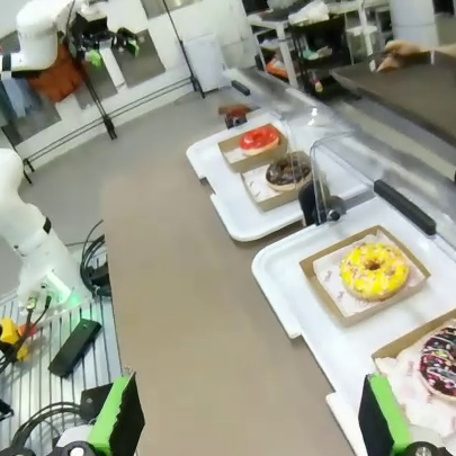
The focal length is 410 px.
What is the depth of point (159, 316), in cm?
65.2
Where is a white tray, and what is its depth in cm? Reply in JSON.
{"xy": [246, 221], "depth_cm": 74.3}
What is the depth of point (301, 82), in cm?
306.2
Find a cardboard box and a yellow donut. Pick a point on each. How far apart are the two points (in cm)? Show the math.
Cardboard box: at (348, 321), depth ≈ 52.2 cm
Yellow donut: at (373, 270), depth ≈ 56.5 cm
Offset in the image plane ≈ 8.3 cm
Depth offset = 56.5 - 52.2 = 4.3 cm
Distance = √(offset in the image plane² + depth offset²) = √(8.3² + 4.3²) = 9.3 cm
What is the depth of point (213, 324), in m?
0.604
